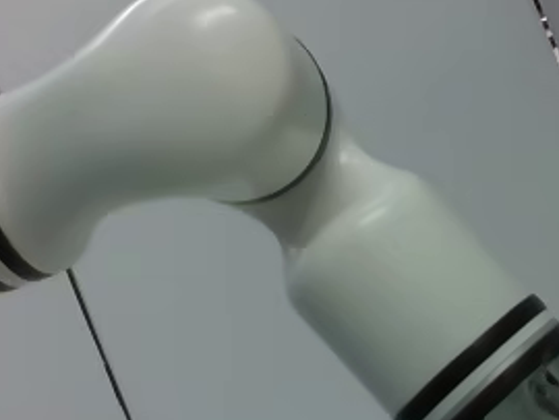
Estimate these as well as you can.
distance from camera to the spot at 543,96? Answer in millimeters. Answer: 961 millimeters
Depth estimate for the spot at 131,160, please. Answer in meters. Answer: 0.382 meters
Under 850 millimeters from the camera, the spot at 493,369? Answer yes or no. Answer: yes
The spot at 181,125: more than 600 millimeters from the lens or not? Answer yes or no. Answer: no
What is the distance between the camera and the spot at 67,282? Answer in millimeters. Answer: 872 millimeters
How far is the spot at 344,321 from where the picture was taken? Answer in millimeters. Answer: 391 millimeters
